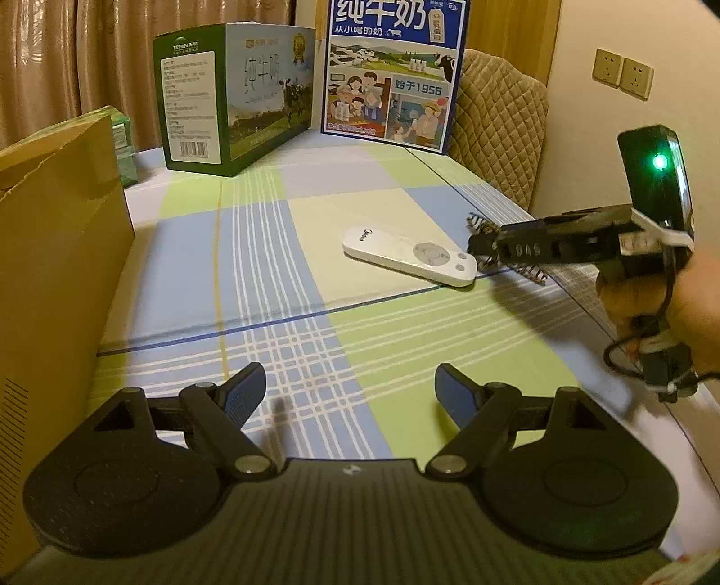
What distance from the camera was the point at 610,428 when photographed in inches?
2.38

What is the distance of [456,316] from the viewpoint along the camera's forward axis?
242 millimetres

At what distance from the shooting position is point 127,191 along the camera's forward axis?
1.195ft

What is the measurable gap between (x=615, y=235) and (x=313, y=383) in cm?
20.0

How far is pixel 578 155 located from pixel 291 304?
851mm

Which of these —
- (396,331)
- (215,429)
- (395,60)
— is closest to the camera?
(215,429)

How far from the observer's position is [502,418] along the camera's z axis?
7.6cm

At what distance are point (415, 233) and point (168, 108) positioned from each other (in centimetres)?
35.6

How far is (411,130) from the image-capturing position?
0.512 metres

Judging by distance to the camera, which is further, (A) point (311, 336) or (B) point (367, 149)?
(B) point (367, 149)

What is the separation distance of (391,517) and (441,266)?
0.233 metres

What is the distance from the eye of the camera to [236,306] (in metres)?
0.232

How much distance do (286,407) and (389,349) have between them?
0.076 m

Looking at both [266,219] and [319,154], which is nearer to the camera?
[266,219]

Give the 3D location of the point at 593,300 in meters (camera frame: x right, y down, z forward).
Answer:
(0.238, 0.014, 0.267)

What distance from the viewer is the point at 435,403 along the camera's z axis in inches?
7.27

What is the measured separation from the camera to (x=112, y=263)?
226 millimetres

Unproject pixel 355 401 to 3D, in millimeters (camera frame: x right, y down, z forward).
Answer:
(2, 65, 184)

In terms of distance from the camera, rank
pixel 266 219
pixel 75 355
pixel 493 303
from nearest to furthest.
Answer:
pixel 75 355 < pixel 493 303 < pixel 266 219

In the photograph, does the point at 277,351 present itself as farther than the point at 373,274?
No

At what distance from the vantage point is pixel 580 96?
60.9 cm

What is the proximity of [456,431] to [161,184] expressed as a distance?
0.432 m

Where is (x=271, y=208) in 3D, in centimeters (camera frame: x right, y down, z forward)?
(-8.5, -8.3, 34.1)
